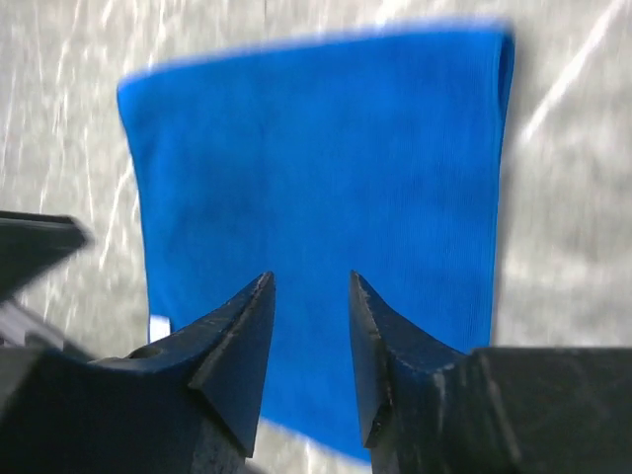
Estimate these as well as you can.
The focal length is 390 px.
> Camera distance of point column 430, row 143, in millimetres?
approximately 219 mm
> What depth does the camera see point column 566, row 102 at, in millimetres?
approximately 189 mm
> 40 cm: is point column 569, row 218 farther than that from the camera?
no
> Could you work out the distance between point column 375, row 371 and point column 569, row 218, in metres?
approximately 0.174 m
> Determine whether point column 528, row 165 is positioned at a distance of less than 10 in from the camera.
yes
